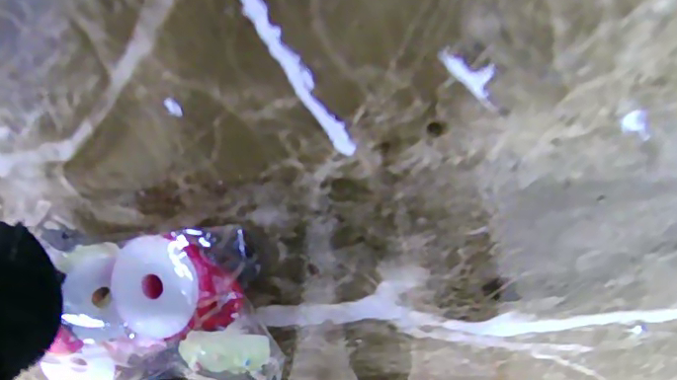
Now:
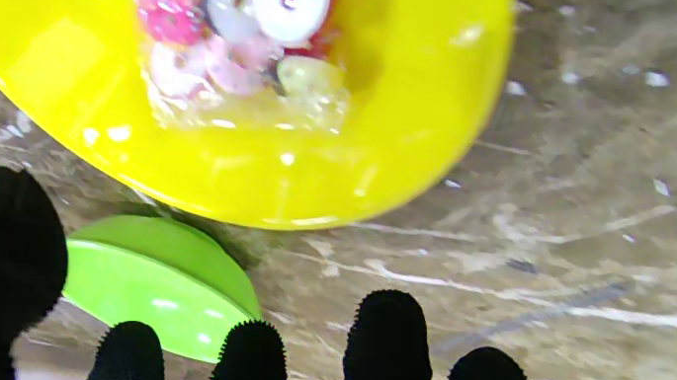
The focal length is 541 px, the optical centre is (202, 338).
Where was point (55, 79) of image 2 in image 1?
out of view
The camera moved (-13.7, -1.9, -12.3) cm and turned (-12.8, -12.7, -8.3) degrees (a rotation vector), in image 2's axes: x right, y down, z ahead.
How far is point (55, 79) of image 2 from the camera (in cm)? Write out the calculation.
Same point in image 1: out of view, so can't triangulate
Depth ≈ 17.8 cm
